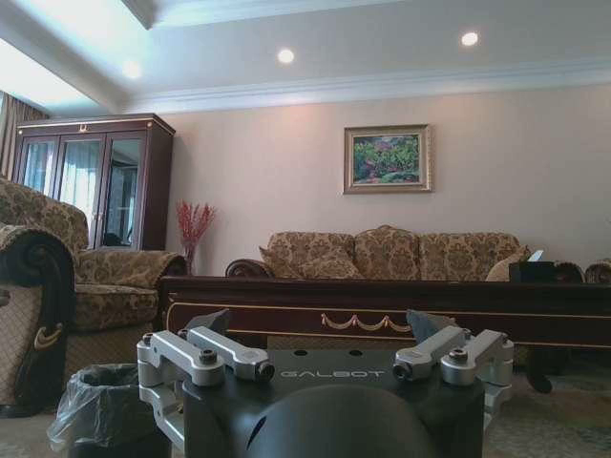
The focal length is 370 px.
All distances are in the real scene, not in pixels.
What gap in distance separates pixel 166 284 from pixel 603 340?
1.484 m

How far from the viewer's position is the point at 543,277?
4.564 feet

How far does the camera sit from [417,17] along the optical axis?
110.48 inches

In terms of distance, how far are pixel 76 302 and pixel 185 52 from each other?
8.523 ft

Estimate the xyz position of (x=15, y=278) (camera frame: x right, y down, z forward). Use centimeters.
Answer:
(-96.8, 15.8, 125.9)

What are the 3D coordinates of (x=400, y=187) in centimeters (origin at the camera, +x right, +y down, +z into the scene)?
(91.0, -40.3, 339.6)

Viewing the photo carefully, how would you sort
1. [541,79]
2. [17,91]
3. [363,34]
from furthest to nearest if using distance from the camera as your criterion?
1. [17,91]
2. [541,79]
3. [363,34]

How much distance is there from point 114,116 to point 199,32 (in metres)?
1.211

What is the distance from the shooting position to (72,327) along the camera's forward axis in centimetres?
148.8

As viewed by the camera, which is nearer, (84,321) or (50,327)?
(50,327)

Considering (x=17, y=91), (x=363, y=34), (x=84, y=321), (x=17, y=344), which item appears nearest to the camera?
(x=17, y=344)

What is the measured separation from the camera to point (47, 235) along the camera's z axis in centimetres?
132.8

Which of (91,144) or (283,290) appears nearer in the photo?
(283,290)

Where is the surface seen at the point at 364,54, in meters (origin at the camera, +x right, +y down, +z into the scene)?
(0.563, -1.563, 3.277)

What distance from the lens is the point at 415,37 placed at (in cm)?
302.9

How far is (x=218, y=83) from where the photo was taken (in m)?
3.804

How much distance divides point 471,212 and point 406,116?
106.7 cm

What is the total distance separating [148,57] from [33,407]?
10.051 ft

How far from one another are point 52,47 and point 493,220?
4.088 meters

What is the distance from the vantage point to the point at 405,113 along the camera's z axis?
138.03 inches

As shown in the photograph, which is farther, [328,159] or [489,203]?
[328,159]

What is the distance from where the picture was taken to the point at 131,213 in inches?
137.98

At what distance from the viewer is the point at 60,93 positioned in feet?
11.981
